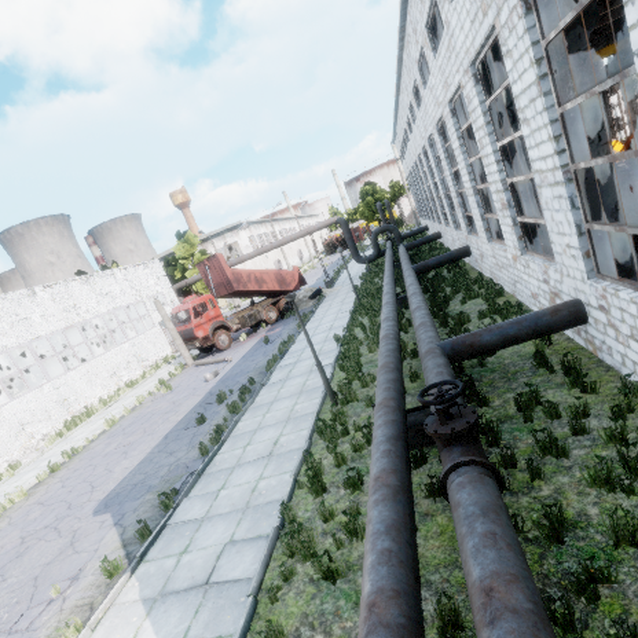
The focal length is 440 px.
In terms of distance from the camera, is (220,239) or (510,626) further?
(220,239)

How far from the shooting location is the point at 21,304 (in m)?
24.3

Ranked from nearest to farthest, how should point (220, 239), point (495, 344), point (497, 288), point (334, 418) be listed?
point (495, 344)
point (334, 418)
point (497, 288)
point (220, 239)

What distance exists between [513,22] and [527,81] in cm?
99

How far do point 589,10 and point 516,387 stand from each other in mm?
6867

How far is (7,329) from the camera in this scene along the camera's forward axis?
2292 centimetres

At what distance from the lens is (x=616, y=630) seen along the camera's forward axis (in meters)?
3.89

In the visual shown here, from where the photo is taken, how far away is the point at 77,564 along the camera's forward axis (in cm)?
905

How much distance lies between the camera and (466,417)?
5.89 meters

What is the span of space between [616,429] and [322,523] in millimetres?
4793

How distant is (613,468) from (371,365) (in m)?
8.94

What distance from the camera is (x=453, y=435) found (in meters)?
5.67

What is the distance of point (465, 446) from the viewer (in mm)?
5665

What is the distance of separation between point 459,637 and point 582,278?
23.1ft

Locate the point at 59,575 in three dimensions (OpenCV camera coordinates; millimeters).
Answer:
(-5554, 5503, 8877)

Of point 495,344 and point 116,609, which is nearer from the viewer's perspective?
point 116,609

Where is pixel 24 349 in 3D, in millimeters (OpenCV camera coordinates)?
(-30183, 3292, 44167)

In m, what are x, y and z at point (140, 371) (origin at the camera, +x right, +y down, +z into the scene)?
(-13.12, 3.99, 31.83)

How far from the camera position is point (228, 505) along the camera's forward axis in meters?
9.08

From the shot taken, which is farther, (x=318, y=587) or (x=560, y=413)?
(x=560, y=413)

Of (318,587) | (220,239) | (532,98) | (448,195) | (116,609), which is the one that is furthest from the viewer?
(220,239)

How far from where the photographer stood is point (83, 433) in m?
21.0

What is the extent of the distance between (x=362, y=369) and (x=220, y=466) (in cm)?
555
